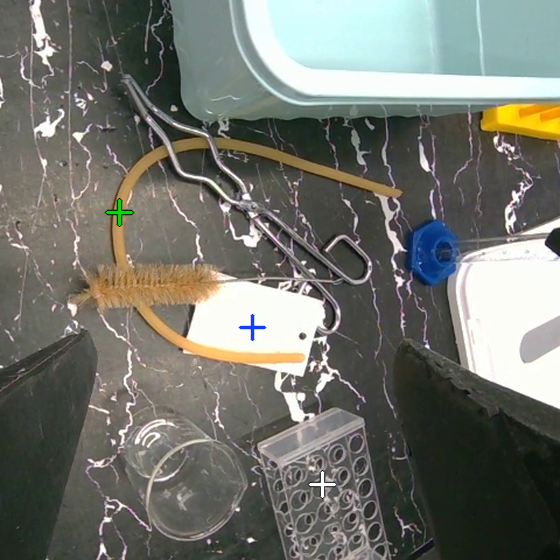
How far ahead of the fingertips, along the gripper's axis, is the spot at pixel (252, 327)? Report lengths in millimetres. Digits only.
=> 127
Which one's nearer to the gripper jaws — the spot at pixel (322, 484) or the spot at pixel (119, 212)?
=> spot at pixel (119, 212)
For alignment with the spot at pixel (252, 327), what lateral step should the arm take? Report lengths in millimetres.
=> right by 6
